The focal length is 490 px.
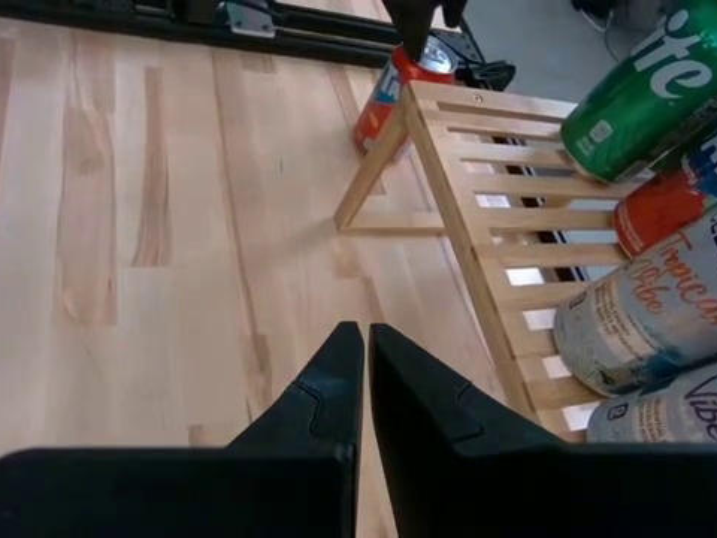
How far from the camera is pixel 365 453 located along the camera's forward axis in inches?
14.66

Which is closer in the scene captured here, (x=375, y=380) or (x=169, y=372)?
(x=375, y=380)

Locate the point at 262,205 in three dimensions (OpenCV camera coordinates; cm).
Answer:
(-9.0, -5.9, 44.8)

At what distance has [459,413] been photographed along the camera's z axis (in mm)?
67

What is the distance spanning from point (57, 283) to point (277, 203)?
197mm

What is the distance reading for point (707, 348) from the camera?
0.678ft

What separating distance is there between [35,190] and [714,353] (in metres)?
0.448

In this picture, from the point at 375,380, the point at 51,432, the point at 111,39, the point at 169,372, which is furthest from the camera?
the point at 111,39

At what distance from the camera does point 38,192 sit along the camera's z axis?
0.371 metres

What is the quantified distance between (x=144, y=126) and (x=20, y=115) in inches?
3.99

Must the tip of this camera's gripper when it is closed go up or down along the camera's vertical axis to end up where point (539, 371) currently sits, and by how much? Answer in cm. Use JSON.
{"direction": "down", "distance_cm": 3.5}

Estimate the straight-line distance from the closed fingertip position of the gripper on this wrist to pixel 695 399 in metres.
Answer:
0.158

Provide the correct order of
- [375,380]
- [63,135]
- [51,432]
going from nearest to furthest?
[375,380] → [51,432] → [63,135]

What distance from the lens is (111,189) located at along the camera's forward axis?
0.398 meters

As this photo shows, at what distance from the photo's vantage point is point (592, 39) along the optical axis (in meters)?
2.888

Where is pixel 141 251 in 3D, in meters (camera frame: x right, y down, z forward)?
(-0.176, -0.014, 0.381)

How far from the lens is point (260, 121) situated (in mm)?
500

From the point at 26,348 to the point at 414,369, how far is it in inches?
13.15

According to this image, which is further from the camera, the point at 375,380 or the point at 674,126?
the point at 674,126

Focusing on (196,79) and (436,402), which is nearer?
(436,402)

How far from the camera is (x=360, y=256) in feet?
1.518

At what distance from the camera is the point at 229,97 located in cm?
50.0

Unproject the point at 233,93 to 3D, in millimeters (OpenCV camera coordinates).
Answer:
(-132, -186, 505)

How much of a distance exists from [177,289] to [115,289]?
4.5 cm

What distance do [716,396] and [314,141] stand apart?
41.4 cm

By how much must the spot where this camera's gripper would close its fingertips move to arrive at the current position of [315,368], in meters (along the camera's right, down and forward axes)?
(-0.011, -0.001, -0.029)

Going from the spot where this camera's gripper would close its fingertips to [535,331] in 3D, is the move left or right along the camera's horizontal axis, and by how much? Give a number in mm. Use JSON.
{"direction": "right", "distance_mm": 92}
